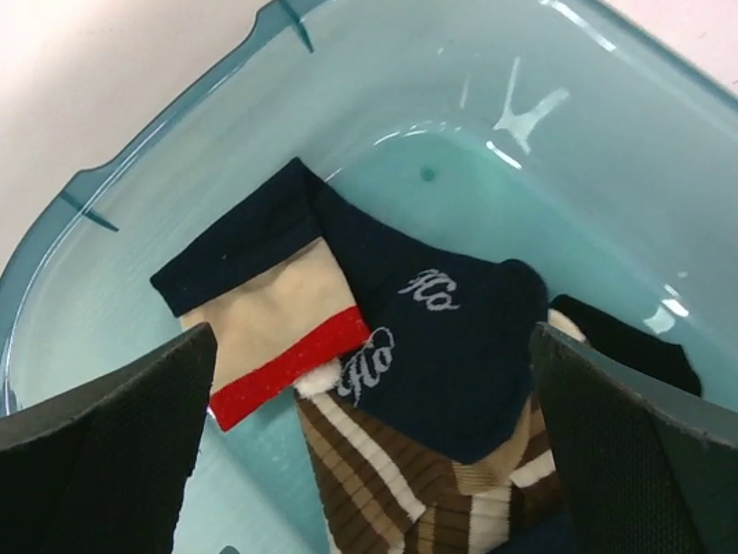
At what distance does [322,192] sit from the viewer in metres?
0.24

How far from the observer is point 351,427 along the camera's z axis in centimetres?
21.5

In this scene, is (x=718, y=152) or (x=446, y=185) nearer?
(x=718, y=152)

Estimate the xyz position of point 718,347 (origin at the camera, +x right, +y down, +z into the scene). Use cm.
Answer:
(15.1, 3.1, 22.9)

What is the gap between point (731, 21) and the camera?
261 millimetres

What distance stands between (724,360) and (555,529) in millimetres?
109

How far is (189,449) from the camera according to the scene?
5.08 inches

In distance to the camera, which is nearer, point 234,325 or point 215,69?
point 215,69

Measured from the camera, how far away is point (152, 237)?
20.8 cm

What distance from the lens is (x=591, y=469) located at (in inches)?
4.28

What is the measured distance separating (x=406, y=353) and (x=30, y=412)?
14.0cm

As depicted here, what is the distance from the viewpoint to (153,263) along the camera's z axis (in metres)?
0.22

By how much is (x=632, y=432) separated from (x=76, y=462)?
0.292ft

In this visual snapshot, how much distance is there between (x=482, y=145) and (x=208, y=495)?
202 mm

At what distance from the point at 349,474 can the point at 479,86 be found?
168 mm

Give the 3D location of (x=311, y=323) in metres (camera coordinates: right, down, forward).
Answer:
(-0.023, 0.019, 0.223)

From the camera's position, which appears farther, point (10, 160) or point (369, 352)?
point (10, 160)

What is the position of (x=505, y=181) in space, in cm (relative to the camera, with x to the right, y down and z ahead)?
(6.5, -4.5, 25.3)

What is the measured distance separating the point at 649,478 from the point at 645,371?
151 millimetres

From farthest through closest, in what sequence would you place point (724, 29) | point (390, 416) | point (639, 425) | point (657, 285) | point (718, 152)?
point (724, 29) > point (657, 285) > point (390, 416) > point (718, 152) > point (639, 425)

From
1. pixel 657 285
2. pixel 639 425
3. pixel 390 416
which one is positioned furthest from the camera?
pixel 657 285

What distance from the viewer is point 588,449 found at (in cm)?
10.9

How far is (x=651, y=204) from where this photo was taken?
21.1cm
